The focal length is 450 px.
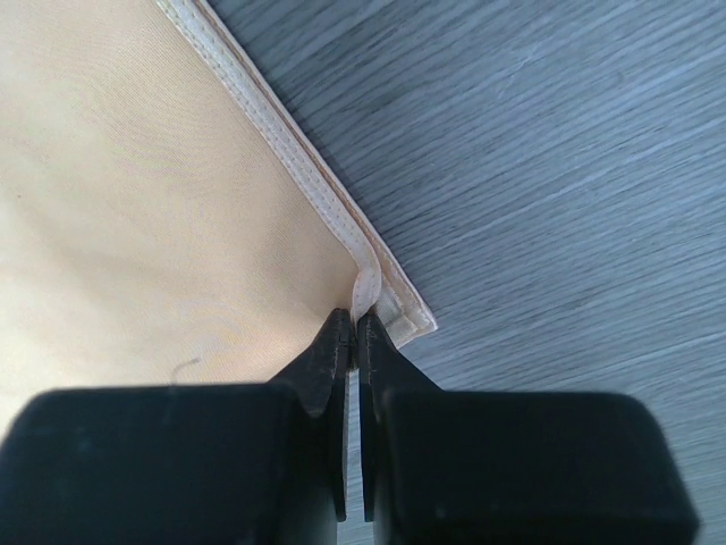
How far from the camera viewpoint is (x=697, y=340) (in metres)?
0.14

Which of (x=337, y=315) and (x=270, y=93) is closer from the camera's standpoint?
(x=270, y=93)

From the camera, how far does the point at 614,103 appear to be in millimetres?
112

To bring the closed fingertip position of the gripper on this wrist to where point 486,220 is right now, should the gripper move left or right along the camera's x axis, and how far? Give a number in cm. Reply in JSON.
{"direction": "right", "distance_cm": 3.8}

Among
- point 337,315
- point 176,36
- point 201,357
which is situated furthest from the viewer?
point 201,357

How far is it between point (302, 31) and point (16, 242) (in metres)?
0.12

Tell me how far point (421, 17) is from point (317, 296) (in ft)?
0.29

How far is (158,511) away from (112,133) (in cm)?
13.0

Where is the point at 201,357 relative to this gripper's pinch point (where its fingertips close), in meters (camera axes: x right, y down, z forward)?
(-0.061, 0.015, 0.023)

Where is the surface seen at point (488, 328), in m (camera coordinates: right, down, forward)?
(0.041, 0.019, 0.148)

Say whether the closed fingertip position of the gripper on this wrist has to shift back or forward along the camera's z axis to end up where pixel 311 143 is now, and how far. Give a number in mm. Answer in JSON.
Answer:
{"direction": "back", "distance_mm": 26}

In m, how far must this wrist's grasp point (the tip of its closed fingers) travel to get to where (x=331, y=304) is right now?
0.01

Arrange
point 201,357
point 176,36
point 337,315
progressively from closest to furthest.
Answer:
point 176,36, point 337,315, point 201,357

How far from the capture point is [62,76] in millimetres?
122

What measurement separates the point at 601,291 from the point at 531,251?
0.088 ft

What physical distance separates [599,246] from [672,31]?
5.6cm

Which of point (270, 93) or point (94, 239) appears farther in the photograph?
point (94, 239)

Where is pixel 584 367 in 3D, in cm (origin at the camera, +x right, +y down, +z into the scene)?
(7.6, 3.3, 15.2)

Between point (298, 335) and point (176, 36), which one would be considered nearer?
point (176, 36)

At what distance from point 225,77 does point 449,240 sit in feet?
0.25

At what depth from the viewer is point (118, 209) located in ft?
0.47

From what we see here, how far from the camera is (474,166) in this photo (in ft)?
0.40

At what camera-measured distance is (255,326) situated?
0.16m

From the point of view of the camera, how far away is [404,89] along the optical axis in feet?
0.38

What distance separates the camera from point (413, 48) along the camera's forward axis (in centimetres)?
11.0

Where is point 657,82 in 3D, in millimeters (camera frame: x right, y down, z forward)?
(72, -47, 108)

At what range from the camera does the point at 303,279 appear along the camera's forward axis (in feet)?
0.48
